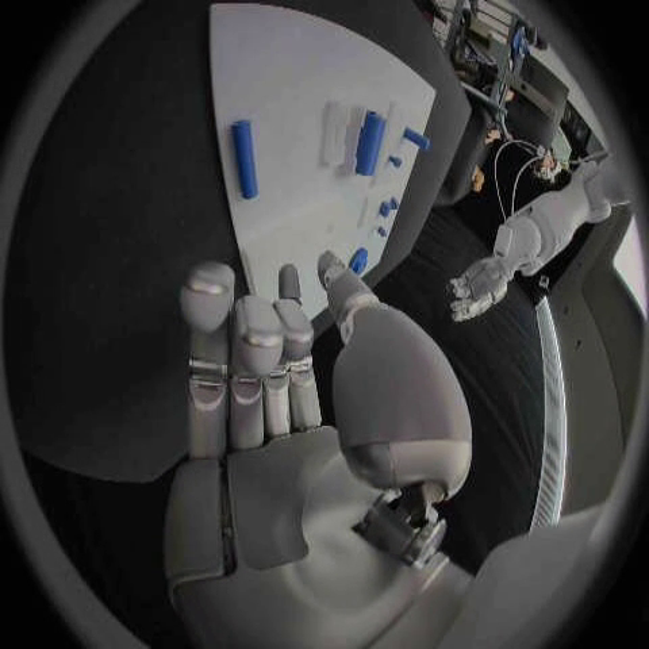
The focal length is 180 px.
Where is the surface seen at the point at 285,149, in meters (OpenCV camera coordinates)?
(-0.031, -0.129, 0.137)

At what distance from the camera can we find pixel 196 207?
0.12 m

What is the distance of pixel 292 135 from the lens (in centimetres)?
13.2

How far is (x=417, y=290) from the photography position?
1.17 m

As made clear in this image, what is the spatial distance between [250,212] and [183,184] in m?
0.07

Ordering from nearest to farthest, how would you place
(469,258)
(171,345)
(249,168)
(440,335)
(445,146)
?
1. (249,168)
2. (171,345)
3. (445,146)
4. (440,335)
5. (469,258)

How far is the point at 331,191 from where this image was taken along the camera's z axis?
21.0 cm

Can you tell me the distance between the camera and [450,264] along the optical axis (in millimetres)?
1364

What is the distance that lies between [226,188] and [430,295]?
1.36 m

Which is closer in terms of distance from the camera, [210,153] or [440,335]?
[210,153]

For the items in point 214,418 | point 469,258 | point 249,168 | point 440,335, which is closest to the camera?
point 214,418

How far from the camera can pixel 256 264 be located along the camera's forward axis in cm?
20.0

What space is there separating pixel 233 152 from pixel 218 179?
0.071ft

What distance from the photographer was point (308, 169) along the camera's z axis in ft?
0.55

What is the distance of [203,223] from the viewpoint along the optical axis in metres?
0.13

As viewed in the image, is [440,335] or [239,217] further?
[440,335]

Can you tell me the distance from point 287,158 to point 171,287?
0.484 ft

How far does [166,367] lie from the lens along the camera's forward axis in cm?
17.8

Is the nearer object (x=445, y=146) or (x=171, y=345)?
(x=171, y=345)

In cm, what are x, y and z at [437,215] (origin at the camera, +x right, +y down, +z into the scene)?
(138.0, -101.3, 171.5)

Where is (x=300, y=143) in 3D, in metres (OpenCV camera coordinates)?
(-0.018, -0.139, 0.143)

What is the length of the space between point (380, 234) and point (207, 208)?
0.32 m

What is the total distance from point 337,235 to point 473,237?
261.5 cm
